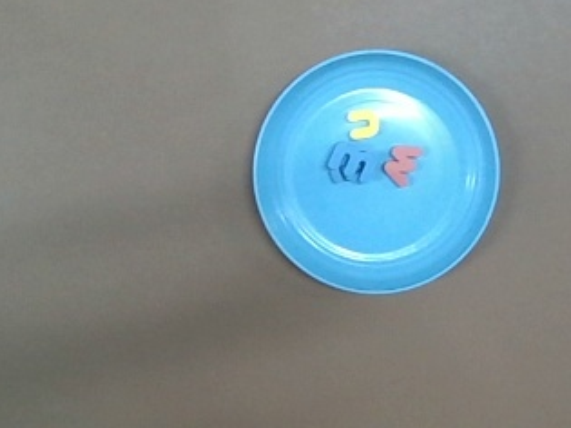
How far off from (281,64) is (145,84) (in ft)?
0.367

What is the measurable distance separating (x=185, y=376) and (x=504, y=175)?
1.065 feet

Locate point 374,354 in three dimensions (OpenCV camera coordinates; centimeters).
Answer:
(7.8, 12.2, 60.8)

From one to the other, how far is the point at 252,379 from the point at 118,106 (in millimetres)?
258

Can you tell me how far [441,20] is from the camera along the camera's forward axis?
1.825ft

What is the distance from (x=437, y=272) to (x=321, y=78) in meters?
0.183

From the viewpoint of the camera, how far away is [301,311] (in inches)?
23.91

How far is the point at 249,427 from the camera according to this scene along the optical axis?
63.0 centimetres

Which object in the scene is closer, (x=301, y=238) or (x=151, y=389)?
(x=301, y=238)

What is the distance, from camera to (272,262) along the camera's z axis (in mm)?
602

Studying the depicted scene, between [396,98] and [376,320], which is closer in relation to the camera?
[396,98]

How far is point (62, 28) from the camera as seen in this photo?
0.585 m

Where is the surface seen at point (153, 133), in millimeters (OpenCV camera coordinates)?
(-107, -67, 593)

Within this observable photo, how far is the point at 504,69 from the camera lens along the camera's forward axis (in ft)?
1.829

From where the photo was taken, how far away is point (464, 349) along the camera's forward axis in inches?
23.63

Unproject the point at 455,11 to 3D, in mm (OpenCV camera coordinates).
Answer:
(138, -164, 554)

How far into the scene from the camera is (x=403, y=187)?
0.575 meters

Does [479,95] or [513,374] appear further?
[513,374]

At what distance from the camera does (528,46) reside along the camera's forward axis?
55.2 cm

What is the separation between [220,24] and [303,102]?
0.302 ft

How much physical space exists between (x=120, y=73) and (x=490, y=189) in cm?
31.5
